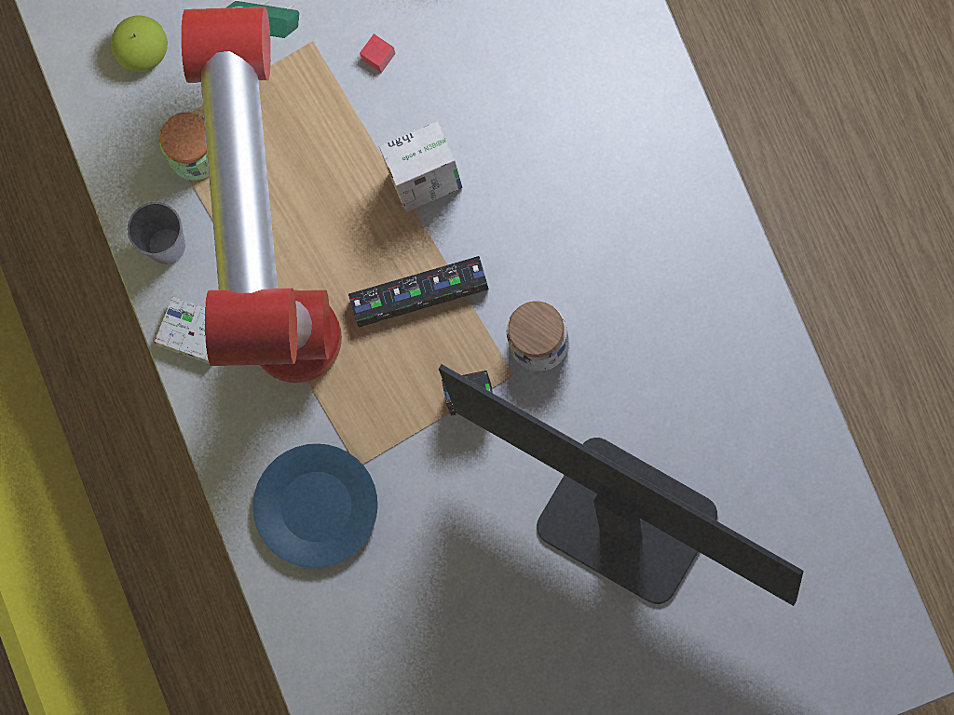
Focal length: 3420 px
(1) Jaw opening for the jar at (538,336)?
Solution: 0.08 m
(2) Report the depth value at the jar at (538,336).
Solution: 4.81 m
